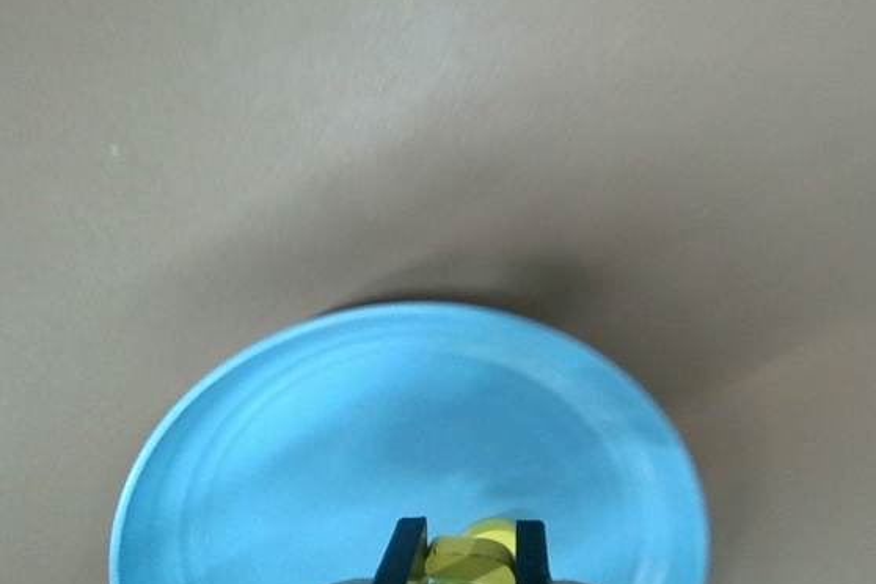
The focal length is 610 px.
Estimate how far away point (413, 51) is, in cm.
18.3
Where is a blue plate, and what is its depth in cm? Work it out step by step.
Location: (456, 415)
Opposite edges: (124, 490), (684, 446)
Size in the image = √((684 − 124)² + (490 − 446)²) = 562 px
Real size ≈ 17.8 cm
Depth = focal length × real size / size in the image = 610 × 17.8 / 562 = 19.3 cm
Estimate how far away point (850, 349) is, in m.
0.224
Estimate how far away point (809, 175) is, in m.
0.206
